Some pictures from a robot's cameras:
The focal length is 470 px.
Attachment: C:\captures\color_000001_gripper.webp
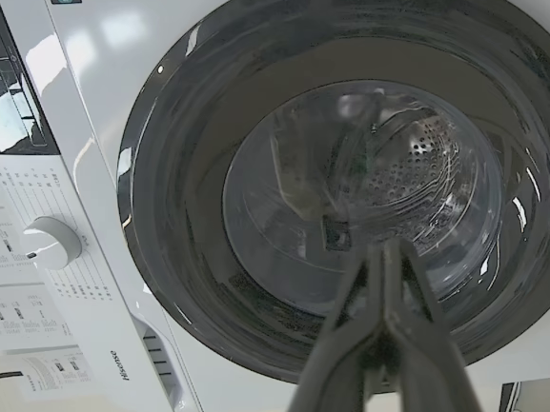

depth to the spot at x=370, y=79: 0.46 meters.
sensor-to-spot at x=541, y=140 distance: 0.45 meters.
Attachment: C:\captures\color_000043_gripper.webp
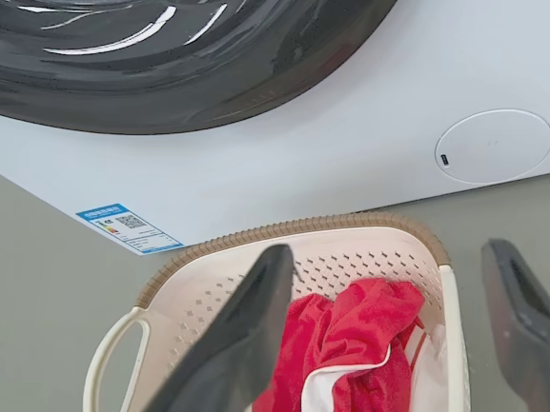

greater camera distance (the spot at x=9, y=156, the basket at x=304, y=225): The spot at x=9, y=156.
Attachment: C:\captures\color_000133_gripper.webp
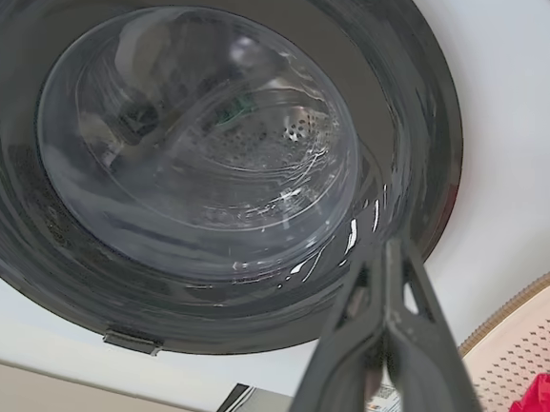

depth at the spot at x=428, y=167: 0.47 meters.
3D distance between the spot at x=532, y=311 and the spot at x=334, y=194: 0.26 meters.
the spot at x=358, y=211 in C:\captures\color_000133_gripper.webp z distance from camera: 0.52 meters.
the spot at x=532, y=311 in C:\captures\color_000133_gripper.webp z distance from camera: 0.46 meters.
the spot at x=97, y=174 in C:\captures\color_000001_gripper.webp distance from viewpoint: 0.57 meters.
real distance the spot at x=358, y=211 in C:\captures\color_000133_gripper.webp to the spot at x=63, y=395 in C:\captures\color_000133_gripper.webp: 1.46 meters.
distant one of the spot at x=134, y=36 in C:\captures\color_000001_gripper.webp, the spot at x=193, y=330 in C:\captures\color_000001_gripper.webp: The spot at x=193, y=330 in C:\captures\color_000001_gripper.webp.
